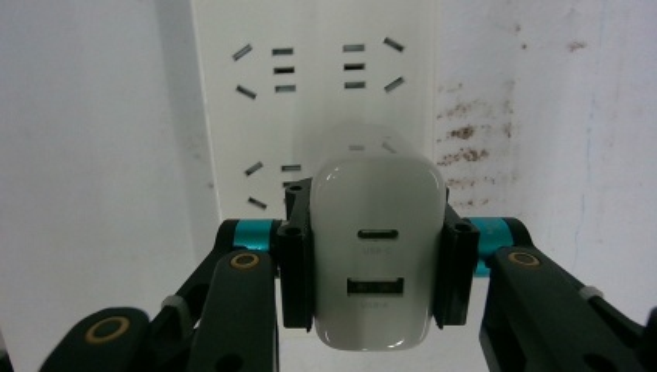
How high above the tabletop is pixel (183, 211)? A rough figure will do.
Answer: 0 centimeters.
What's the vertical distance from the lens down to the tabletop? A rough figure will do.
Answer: 16 centimeters.
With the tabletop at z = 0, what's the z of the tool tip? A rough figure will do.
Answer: 5 centimeters.
